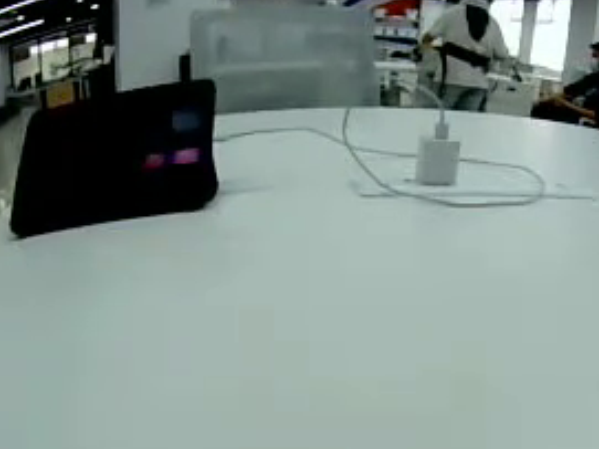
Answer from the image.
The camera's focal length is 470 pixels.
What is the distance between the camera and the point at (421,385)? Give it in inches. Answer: ~8.6 inches
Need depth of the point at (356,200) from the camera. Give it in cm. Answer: ~47.7 centimeters
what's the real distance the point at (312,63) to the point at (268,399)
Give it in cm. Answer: ~109.0 centimeters
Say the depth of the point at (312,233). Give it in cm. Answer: ~40.2 centimeters
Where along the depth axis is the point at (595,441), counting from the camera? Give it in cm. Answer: ~17.0 centimeters
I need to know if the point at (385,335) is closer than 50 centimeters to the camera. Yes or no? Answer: yes
